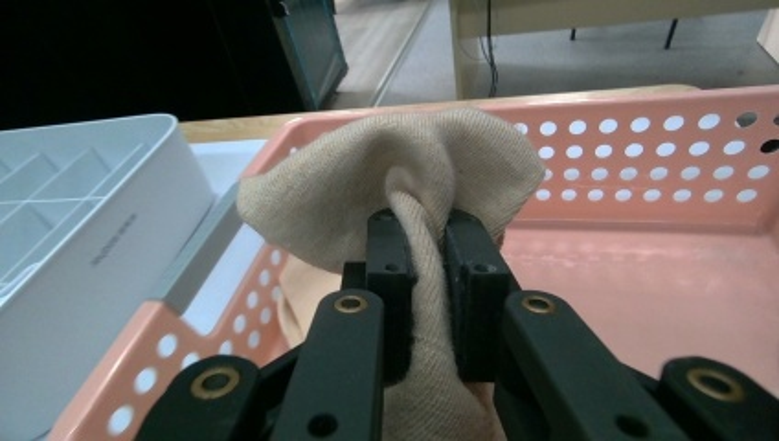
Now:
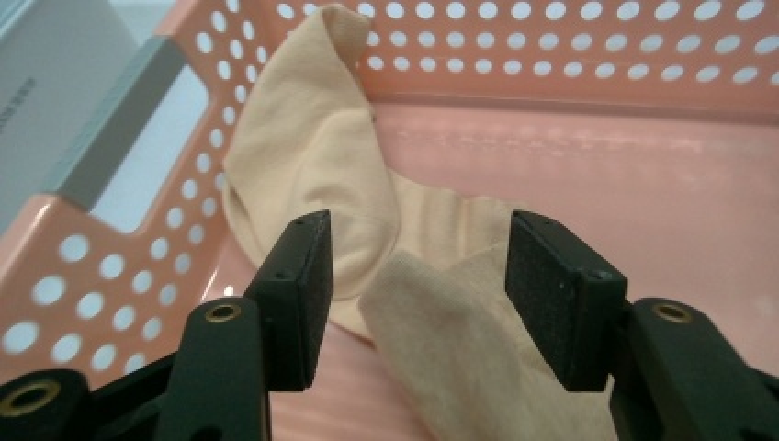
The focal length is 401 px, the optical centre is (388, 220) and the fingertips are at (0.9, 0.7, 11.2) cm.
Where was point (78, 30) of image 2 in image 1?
[173, 176]
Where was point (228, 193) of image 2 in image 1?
[282, 304]
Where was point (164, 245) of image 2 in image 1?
[229, 347]
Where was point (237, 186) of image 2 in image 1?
[290, 297]
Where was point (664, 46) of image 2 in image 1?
[669, 175]
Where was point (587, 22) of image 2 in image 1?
[601, 159]
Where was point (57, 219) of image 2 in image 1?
[160, 320]
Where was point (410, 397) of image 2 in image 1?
out of view
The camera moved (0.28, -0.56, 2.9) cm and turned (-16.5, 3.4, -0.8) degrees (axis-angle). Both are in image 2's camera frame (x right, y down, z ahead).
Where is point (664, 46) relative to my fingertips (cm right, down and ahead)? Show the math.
In image 1: (669, 175)
Lens distortion: small
Corrected for the turn = (669, 175) rotated by (16.5, -3.4, 0.8) degrees = (655, 59)
Shift in y = 59 - 46 = 13 px
Pixels from centre = 59 - 220 = -161 px
Depth = (focal length * move down - pixels from centre * move ahead) / shift = (401 * (-0.56) - (-161) * 2.9) / 13 = (-224.56 - (-466.9)) / 13 = 242.34 / 13 = 18.6 cm
Right of the camera ≈ 13.0 cm
Down from the camera ≈ -8.1 cm
From the fingertips = (right, down, depth) - fingertips = (13.0, -8.1, 18.6) - (0.9, 0.7, 11.2) = (12.1, -8.8, 7.4) cm
Between the fingers? no
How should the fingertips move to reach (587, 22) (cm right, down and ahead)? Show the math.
In image 1: (601, 159)
Lens distortion: small
Corrected for the turn = (601, 159) rotated by (16.5, -3.4, 0.8) degrees = (590, 39)
Shift in y = 39 - 22 = 17 px
Pixels from centre = 39 - 220 = -181 px
Depth = (focal length * move down - pixels from centre * move ahead) / shift = (401 * (-0.56) - (-181) * 2.9) / 17 = (-224.56 - (-524.9)) / 17 = 300.34 / 17 = 17.7 cm
Right of the camera = (x - centre x) * depth / focal length = (587 - 388) * 17.7 / 401 = 8.8 cm
Down from the camera = (y - centre y) * depth / focal length = (22 - 220) * 17.7 / 401 = -8.7 cm
From the fingertips = (right, down, depth) - fingertips = (8.8, -8.7, 17.7) - (0.9, 0.7, 11.2) = (7.9, -9.4, 6.5) cm
Between the fingers? no
